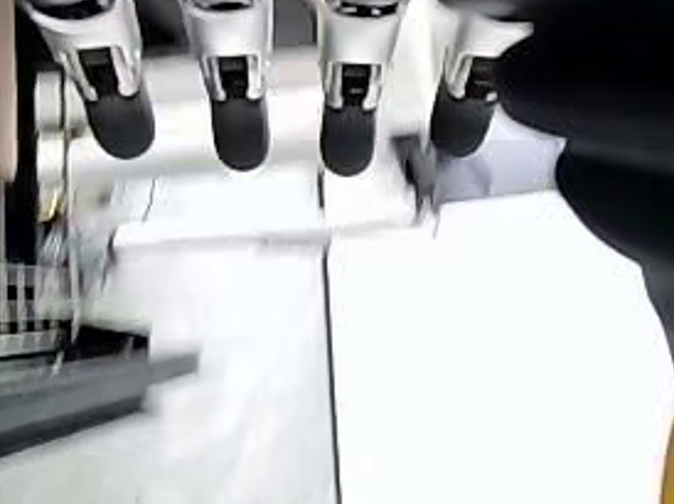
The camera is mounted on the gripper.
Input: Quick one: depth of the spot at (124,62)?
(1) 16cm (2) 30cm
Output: 1
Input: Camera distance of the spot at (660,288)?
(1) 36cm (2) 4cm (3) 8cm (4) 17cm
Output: 3
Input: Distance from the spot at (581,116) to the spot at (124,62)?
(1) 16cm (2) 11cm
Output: 2
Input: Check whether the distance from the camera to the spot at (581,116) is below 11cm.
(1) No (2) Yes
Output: 2
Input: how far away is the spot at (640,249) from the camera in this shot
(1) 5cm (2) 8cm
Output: 2
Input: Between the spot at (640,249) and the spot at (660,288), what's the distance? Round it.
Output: 1cm
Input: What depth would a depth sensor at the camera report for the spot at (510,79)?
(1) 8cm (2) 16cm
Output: 1
